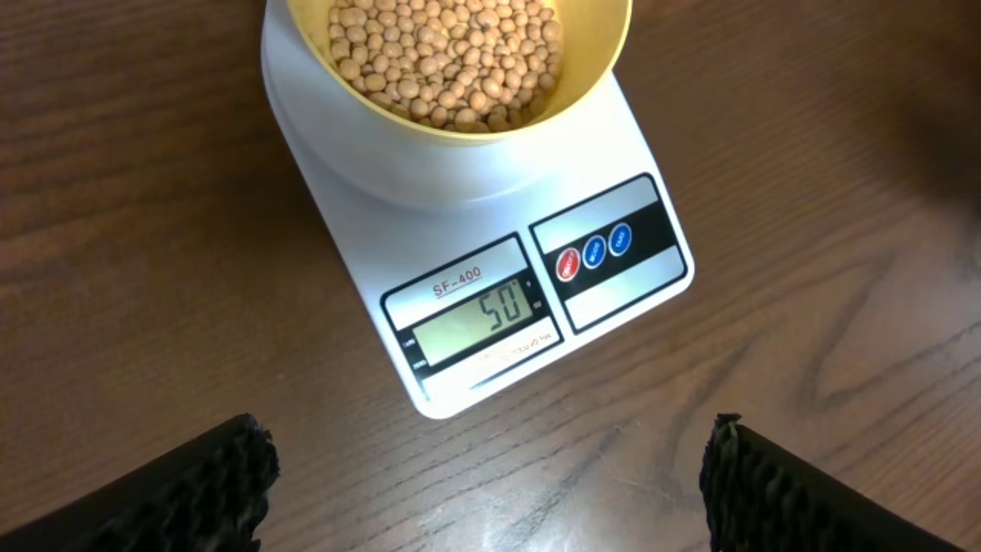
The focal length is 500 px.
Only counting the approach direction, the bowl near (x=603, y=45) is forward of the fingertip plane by 0.14 m.
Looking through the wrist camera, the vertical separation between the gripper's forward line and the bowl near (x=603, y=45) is 0.07 m up.
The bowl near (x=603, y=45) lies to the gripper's right.
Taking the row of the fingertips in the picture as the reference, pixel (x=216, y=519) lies below it.
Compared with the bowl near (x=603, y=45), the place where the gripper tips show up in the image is lower.
